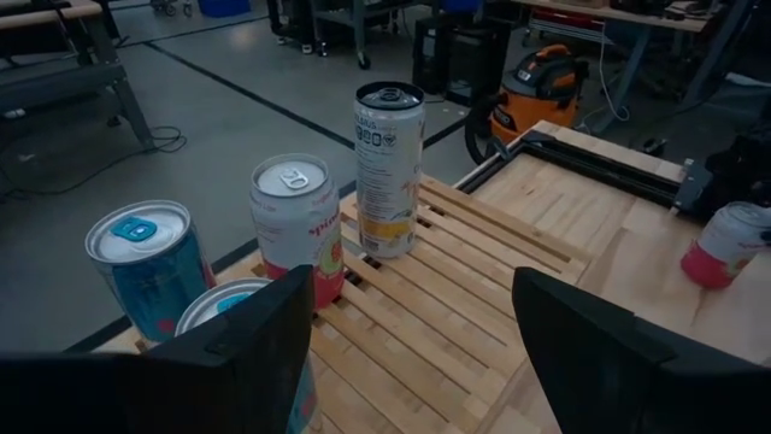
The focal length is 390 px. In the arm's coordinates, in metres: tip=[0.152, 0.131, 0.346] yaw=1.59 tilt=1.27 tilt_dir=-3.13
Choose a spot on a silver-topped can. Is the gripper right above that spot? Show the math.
Silver-topped can: at (223, 297)
Spot straight below the gripper: below the picture
Error right in the picture: about -0.085 m
Error up in the picture: about 0.047 m
Picture right, in the arm's axes = (cos(yaw), sin(yaw)) = (cos(1.59), sin(1.59)) = (-0.019, 1.000)
Picture up, in the arm's axes = (-sin(yaw), cos(yaw)) = (-1.000, -0.019)
Move = error right * picture right + error up * picture up = -0.085 * (-0.019, 1.000) + 0.047 * (-1.000, -0.019) = (-0.045, -0.086) m
New position = tip + move = (0.152, 0.131) + (-0.045, -0.086) = (0.107, 0.045) m
Length of the move = sqrt((-0.045)^2 + (-0.086)^2) = 0.097 m
Lined up (within 0.02 m)? 0.097 >= 0.02, so no
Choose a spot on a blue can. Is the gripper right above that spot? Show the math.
Blue can: at (142, 246)
Spot straight below the gripper: below the picture
Error right in the picture: about -0.138 m
Error up in the picture: about 0.078 m
Picture right, in the arm's axes = (cos(yaw), sin(yaw)) = (cos(1.59), sin(1.59)) = (-0.019, 1.000)
Picture up, in the arm's axes = (-sin(yaw), cos(yaw)) = (-1.000, -0.019)
Move = error right * picture right + error up * picture up = -0.138 * (-0.019, 1.000) + 0.078 * (-1.000, -0.019) = (-0.075, -0.139) m
New position = tip + move = (0.152, 0.131) + (-0.075, -0.139) = (0.077, -0.008) m
Length of the move = sqrt((-0.075)^2 + (-0.139)^2) = 0.158 m
Lined up (within 0.02 m)? 0.158 >= 0.02, so no
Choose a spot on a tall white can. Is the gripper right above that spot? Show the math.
Tall white can: at (389, 110)
Spot straight below the gripper: below the picture
Error right in the picture: about -0.009 m
Error up in the picture: about 0.201 m
Picture right, in the arm's axes = (cos(yaw), sin(yaw)) = (cos(1.59), sin(1.59)) = (-0.019, 1.000)
Picture up, in the arm's axes = (-sin(yaw), cos(yaw)) = (-1.000, -0.019)
Move = error right * picture right + error up * picture up = -0.009 * (-0.019, 1.000) + 0.201 * (-1.000, -0.019) = (-0.201, -0.013) m
New position = tip + move = (0.152, 0.131) + (-0.201, -0.013) = (-0.049, 0.118) m
Length of the move = sqrt((-0.201)^2 + (-0.013)^2) = 0.201 m
Lined up (within 0.02 m)? 0.201 >= 0.02, so no
